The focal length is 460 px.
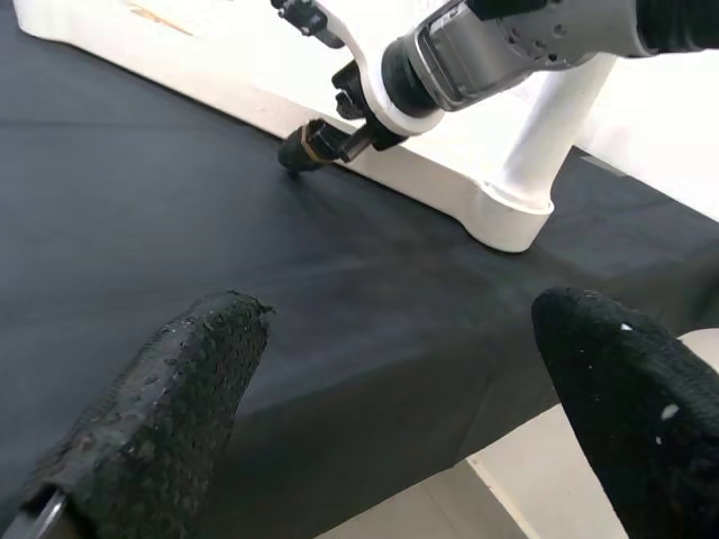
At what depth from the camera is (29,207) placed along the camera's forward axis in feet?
0.786

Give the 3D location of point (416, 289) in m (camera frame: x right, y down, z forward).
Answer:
(0.033, 0.010, 0.287)

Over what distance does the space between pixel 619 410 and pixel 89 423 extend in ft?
0.254

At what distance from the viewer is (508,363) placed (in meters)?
0.288

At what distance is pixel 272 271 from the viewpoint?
260 millimetres

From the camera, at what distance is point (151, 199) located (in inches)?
10.93

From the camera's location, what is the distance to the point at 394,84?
273mm

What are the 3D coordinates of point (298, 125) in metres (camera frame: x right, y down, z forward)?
(-0.056, -0.125, 0.386)

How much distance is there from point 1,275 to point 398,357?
0.185 meters

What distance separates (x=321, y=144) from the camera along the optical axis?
316 millimetres

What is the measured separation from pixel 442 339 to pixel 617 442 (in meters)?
0.185

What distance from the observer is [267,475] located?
19.5 centimetres

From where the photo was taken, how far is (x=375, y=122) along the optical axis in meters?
0.303

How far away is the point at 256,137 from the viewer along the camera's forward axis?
0.385 meters

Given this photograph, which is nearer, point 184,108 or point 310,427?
point 310,427

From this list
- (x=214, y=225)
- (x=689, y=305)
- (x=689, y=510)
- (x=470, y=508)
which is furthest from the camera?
(x=470, y=508)

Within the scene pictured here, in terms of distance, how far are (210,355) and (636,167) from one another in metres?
0.682

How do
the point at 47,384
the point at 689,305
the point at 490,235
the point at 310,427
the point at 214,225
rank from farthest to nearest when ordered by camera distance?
the point at 689,305 → the point at 490,235 → the point at 214,225 → the point at 310,427 → the point at 47,384

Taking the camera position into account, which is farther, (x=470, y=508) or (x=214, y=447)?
(x=470, y=508)

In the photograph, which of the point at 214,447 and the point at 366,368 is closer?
the point at 214,447

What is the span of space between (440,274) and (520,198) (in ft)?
0.303

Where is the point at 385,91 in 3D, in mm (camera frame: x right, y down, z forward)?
(13, -110, 277)

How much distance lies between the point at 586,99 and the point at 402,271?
0.580ft
